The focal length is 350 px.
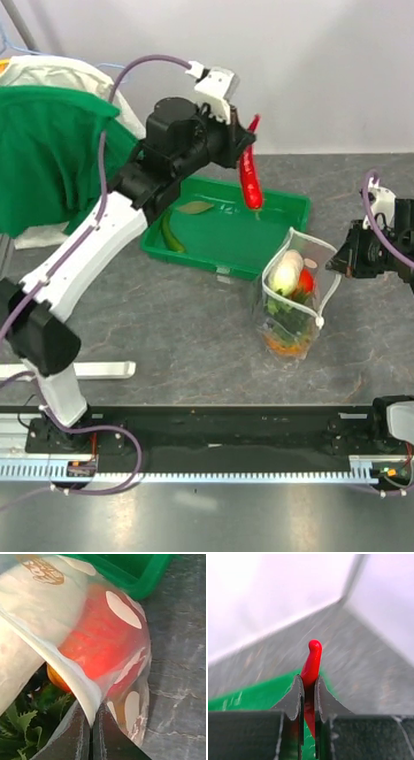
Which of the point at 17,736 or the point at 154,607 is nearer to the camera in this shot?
the point at 17,736

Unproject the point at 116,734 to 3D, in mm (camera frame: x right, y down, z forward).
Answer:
(4, 23, 104)

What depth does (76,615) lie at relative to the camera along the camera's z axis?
0.149m

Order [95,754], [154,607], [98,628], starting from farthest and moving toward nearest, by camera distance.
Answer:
[154,607], [98,628], [95,754]

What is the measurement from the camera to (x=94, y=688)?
0.129m

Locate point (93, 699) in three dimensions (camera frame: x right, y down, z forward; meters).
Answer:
(-0.004, 0.015, 0.125)

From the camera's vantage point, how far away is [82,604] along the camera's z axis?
0.158 m

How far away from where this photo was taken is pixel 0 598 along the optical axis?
0.126 m

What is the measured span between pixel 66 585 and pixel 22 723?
87mm

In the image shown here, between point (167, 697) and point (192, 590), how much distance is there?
105 mm

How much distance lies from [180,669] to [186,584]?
8.0 cm

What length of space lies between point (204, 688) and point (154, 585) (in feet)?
0.373

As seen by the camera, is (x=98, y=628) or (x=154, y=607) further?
(x=154, y=607)

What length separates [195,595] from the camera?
1.059ft

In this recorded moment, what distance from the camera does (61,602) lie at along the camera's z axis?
14.8 centimetres

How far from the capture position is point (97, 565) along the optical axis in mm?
336

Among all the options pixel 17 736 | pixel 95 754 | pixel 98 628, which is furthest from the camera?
pixel 17 736

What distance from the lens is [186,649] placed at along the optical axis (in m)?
0.330

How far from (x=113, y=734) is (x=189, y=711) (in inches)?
9.62

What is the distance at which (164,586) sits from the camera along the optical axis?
0.335 meters

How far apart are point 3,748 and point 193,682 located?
0.198m

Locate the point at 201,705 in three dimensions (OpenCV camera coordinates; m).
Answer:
(0.093, 0.046, 0.328)
